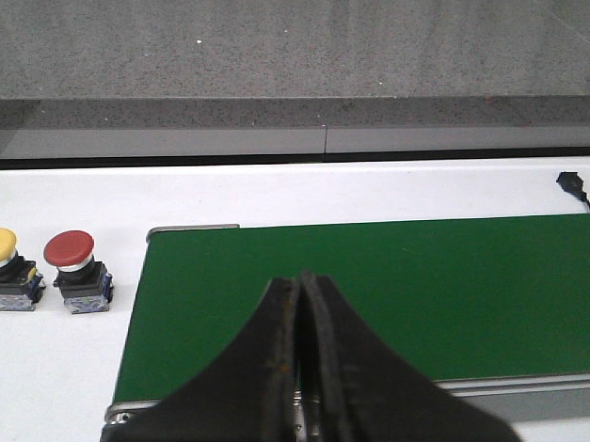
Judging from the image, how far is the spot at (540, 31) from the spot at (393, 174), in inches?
13.2 in.
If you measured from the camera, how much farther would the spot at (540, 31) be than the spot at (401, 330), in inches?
13.0 in.
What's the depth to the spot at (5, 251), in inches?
15.1 in.
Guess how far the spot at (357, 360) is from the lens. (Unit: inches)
3.0 in.
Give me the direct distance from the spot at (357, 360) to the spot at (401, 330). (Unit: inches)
10.9 in.
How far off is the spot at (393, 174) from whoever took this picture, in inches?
22.7 in.
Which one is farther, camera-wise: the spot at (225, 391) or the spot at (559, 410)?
The spot at (559, 410).
